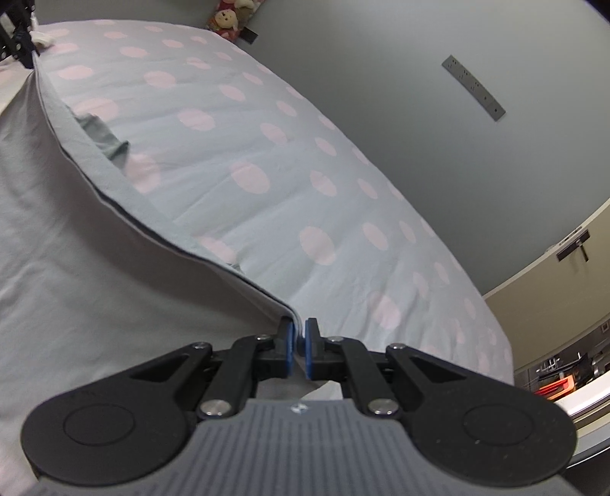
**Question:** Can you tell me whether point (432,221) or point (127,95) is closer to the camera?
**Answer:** Point (127,95).

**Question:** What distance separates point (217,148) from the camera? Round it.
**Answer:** 42cm.

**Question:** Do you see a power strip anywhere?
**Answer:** Yes.

